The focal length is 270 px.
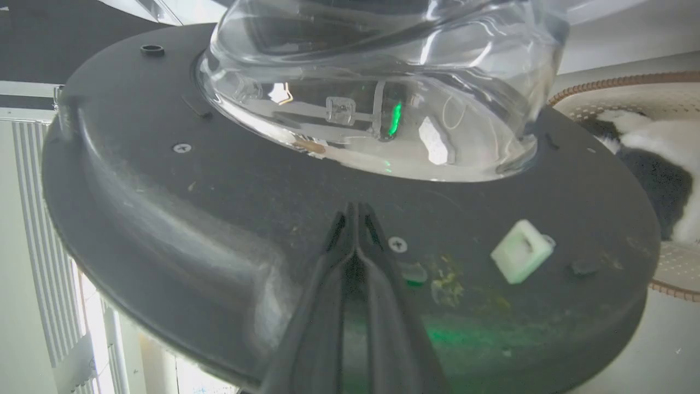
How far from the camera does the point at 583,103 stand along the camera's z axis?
1.275 feet

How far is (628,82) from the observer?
327 millimetres

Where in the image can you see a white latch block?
[522,252]

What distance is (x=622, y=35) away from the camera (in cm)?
31.0

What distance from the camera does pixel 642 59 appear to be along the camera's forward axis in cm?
35.2

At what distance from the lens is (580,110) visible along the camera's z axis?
402mm

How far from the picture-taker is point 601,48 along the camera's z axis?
1.143 feet

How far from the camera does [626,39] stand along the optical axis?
313 millimetres

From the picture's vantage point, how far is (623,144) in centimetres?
36.0
